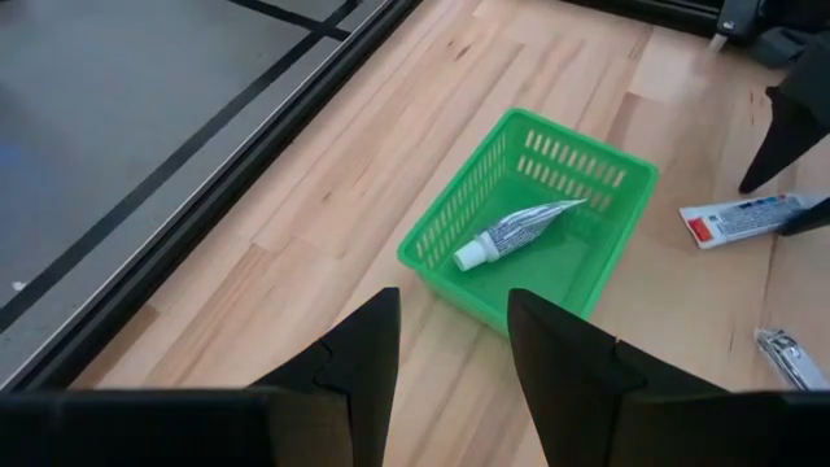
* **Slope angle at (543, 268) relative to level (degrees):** 1
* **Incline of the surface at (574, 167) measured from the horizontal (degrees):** 77
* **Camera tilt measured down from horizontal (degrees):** 59
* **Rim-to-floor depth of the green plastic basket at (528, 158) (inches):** 2.2
